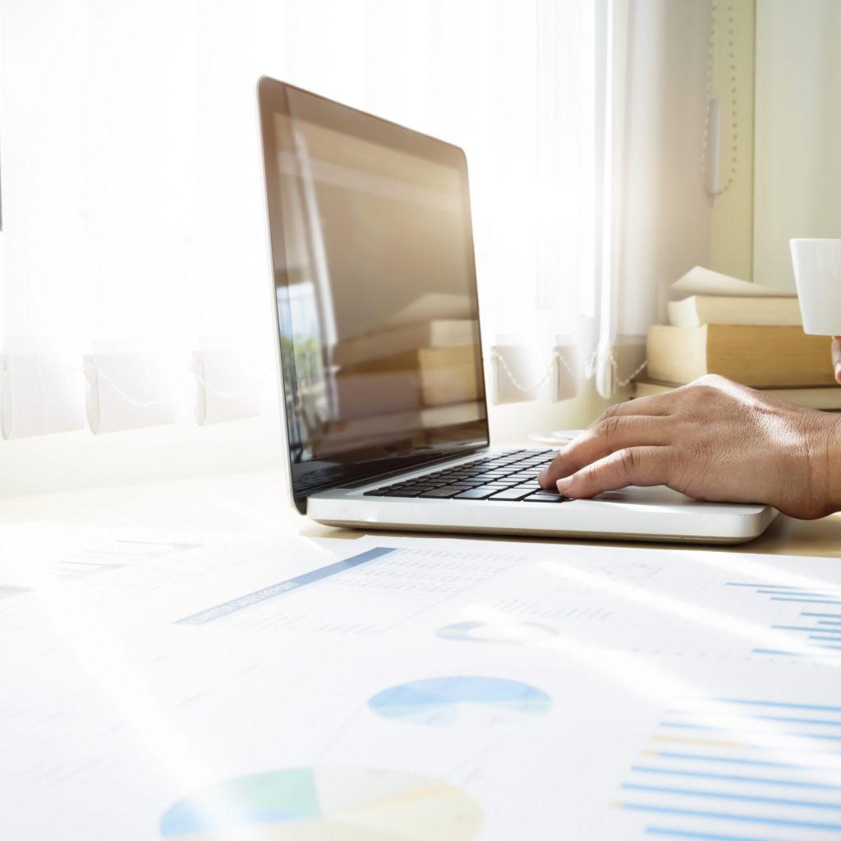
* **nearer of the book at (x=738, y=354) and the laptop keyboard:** The laptop keyboard
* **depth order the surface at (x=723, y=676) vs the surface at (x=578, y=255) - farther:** The surface at (x=578, y=255)
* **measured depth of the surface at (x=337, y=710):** 20 inches
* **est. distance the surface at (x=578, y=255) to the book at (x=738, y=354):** 7 inches
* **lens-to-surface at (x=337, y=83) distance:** 40 inches
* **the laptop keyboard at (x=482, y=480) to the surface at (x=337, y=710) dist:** 12 inches
